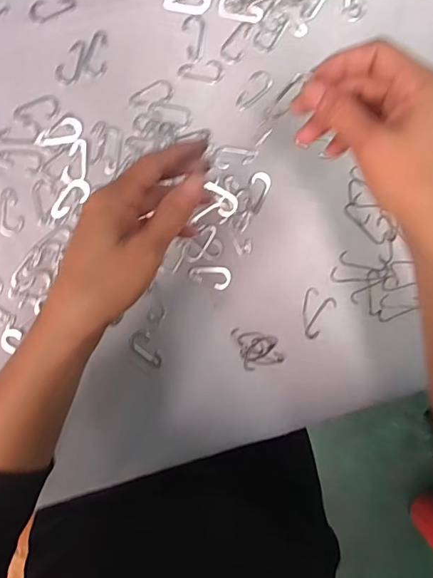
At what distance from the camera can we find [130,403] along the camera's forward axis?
0.406 meters

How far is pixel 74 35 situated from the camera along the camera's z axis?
0.371m

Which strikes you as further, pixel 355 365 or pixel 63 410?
pixel 355 365

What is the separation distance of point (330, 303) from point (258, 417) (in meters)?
0.120

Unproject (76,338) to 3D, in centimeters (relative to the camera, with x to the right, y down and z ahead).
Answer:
(-7.9, 2.8, 25.8)

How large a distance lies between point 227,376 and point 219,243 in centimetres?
11.8

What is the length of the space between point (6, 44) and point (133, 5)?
110mm

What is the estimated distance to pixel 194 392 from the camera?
41.2cm

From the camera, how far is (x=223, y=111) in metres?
0.388

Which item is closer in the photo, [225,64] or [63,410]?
[63,410]

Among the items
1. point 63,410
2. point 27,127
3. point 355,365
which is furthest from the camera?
point 355,365

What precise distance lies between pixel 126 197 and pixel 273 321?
0.197 meters

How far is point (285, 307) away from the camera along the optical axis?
0.411m

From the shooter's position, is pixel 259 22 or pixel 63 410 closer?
pixel 63 410

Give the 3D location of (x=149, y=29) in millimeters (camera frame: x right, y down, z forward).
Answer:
(-56, -217, 377)

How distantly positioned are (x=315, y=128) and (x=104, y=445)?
309 millimetres

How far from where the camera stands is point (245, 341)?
1.344ft

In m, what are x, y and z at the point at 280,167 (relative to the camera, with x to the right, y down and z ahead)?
(0.056, -0.106, 0.396)

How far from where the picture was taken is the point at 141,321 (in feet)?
1.309

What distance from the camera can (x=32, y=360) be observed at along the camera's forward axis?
0.259m

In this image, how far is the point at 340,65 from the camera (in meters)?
0.260

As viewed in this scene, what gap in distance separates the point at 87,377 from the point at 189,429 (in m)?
0.102

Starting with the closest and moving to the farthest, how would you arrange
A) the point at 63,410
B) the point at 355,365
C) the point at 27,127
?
the point at 63,410
the point at 27,127
the point at 355,365
